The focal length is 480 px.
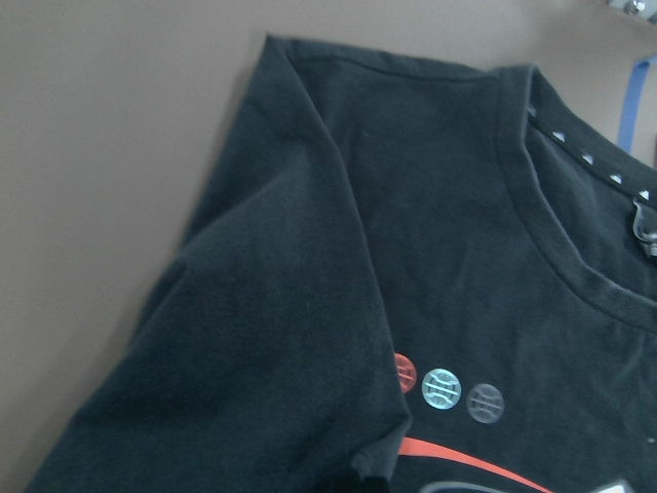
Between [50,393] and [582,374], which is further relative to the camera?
[582,374]

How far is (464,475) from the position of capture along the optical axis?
0.21 metres

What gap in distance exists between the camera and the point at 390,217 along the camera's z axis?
9.18 inches

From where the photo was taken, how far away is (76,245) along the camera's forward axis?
0.656 feet

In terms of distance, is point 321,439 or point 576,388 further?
point 576,388

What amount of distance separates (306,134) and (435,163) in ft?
0.23

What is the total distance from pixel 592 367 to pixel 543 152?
11.5 centimetres

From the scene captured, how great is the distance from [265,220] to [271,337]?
0.166 feet

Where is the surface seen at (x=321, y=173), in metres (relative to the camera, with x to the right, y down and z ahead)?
(-0.003, -0.036, 0.223)

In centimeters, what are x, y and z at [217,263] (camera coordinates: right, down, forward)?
(-4.7, 0.6, 19.9)

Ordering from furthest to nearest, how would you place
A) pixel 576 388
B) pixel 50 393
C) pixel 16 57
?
pixel 576 388 → pixel 16 57 → pixel 50 393

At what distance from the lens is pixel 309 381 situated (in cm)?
19.7

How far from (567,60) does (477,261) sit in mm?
140

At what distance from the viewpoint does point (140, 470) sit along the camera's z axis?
0.18 metres

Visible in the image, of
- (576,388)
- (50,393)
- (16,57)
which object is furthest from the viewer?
(576,388)

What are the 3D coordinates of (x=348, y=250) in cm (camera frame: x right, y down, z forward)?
(0.9, 0.0, 21.9)

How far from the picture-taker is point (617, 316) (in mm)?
246

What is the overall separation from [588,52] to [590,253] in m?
0.12

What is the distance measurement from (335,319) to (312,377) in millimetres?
26

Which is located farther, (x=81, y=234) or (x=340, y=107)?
(x=340, y=107)

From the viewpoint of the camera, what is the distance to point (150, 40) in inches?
8.92

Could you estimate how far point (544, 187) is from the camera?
25.6cm

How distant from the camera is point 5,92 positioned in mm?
207
